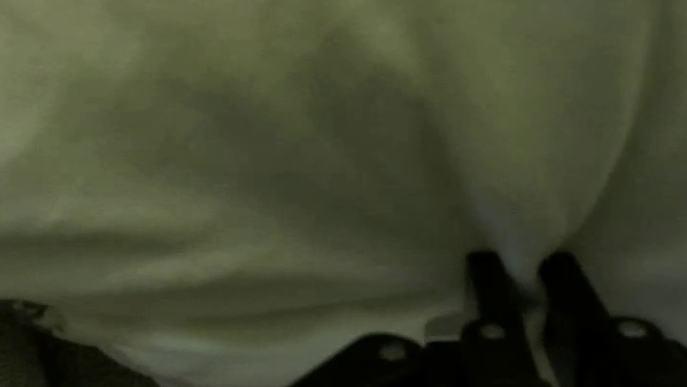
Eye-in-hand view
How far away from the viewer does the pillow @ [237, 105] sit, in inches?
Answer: 5.9 inches.
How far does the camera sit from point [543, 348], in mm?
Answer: 154 millimetres.
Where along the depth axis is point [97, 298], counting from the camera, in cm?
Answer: 16.0 centimetres.
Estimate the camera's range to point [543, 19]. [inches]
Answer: 5.7 inches.
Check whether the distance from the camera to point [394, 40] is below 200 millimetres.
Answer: Yes.
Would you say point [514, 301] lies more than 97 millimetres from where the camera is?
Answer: Yes.
